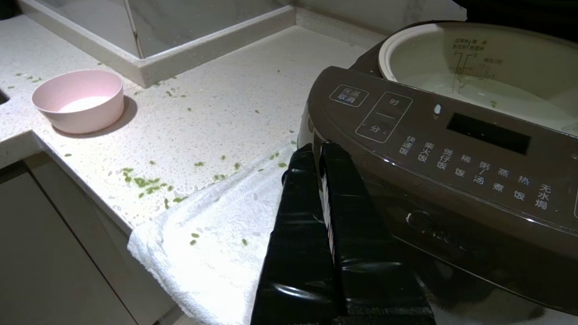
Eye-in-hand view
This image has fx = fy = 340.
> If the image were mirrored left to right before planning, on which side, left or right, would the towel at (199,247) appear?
right
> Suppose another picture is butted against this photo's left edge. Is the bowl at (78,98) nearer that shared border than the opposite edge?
yes
